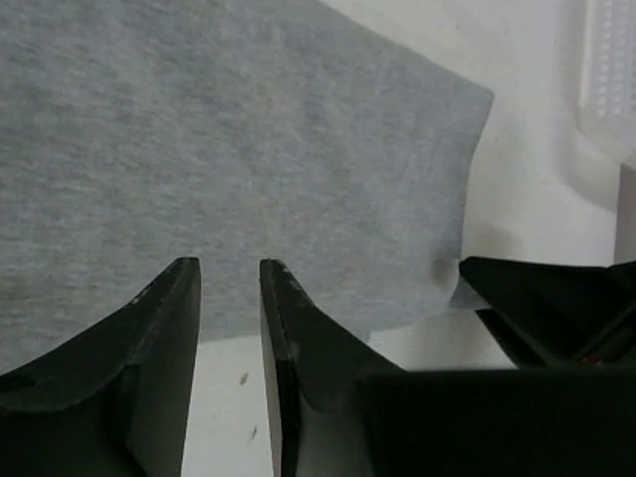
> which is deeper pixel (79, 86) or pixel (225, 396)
Pixel (225, 396)
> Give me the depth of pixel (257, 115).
10.2 in
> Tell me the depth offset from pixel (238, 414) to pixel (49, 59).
-3.2 in
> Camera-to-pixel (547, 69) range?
20.7 in
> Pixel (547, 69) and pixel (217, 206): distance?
15.3 in
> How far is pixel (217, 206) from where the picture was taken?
9.7 in
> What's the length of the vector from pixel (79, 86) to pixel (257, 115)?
3.4 in
